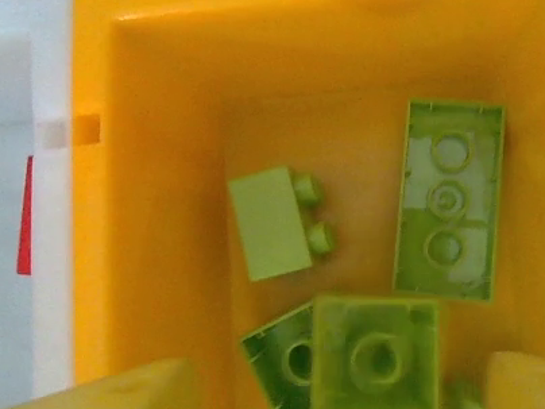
Relative to the hand, does the green brick at (375,361) fall on the left or right? Tell me briefly.
Right, judging by the image.

Measure how far the orange-yellow bin at (146,19) is from the gripper's fingertips. Measure in inches. Tell me briefly.
3.5 inches away.

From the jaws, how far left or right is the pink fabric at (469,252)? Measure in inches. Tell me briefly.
I don't see any pink fabric in this image.

